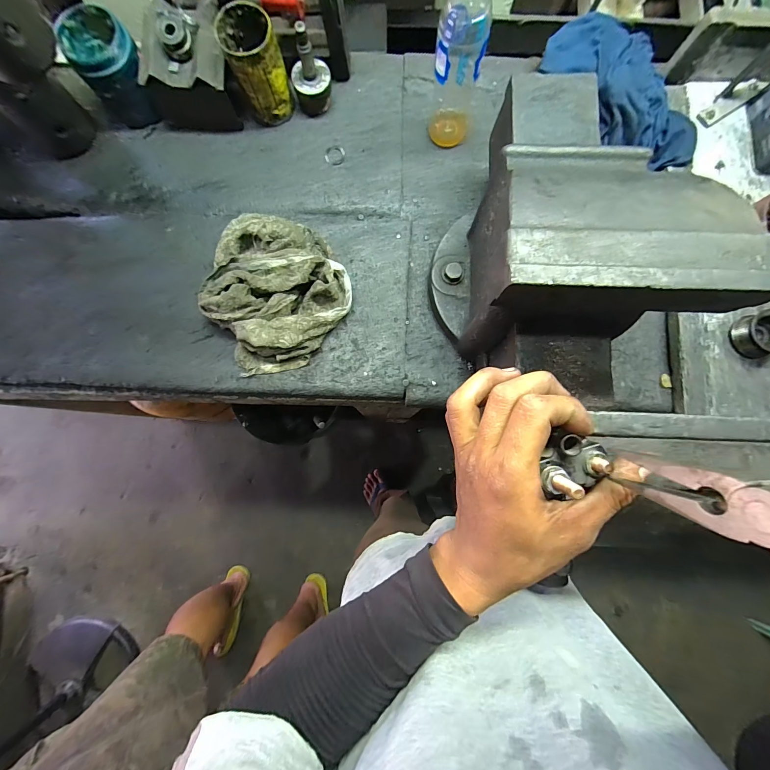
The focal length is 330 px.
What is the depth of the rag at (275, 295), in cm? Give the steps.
Opposite edges: (265, 214), (265, 374)
Actual size ~ 23.5 cm
Size in pixels = 374 - 214 = 160 px
Depth = focal length * actual size / size in pixels = 330 * 23.5 / 160 = 48.5 cm
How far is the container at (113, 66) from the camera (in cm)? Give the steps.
Opposite edges: (72, 6), (148, 127)
Actual size ~ 21.2 cm
Size in pixels = sqrt((148 - 72)**2 + (127 - 6)**2) = 143 px
Depth = focal length * actual size / size in pixels = 330 * 21.2 / 143 = 48.9 cm
